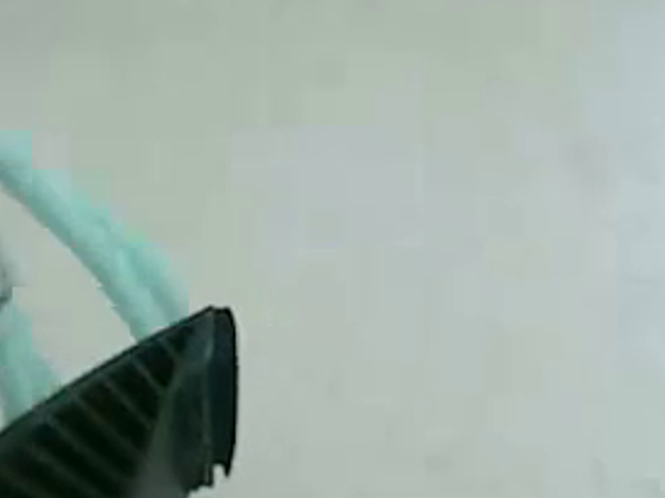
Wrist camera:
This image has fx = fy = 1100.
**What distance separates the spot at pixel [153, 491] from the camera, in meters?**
0.110 meters from the camera.

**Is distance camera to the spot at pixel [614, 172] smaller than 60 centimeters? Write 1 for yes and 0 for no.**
1

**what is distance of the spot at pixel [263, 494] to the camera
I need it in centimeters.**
The camera is 30.9 centimeters from the spot at pixel [263, 494].

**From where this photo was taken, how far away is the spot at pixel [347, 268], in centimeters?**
The spot at pixel [347, 268] sits about 35.9 centimeters away.

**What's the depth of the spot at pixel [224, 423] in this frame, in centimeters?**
13.5 centimeters.

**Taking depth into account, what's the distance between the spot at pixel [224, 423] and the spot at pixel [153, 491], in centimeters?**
~2.6 centimeters

